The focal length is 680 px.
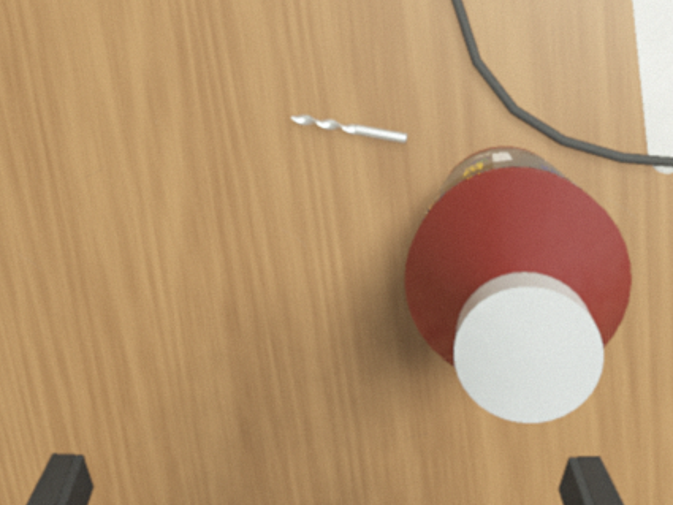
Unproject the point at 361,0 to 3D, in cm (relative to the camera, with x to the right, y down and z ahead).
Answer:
(1.2, -12.3, 33.7)

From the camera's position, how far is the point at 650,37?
1.031 feet

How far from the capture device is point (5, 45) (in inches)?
15.00

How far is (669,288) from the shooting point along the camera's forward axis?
33.4 cm

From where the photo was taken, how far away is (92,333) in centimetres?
40.7

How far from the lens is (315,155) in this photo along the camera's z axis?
0.357m

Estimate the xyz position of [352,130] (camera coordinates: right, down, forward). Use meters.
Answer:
(0.008, -0.062, 0.347)

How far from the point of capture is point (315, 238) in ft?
1.202

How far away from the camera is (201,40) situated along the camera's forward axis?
0.358 meters

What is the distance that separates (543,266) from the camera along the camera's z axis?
162 millimetres

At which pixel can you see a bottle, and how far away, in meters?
[518,317], 0.141 meters
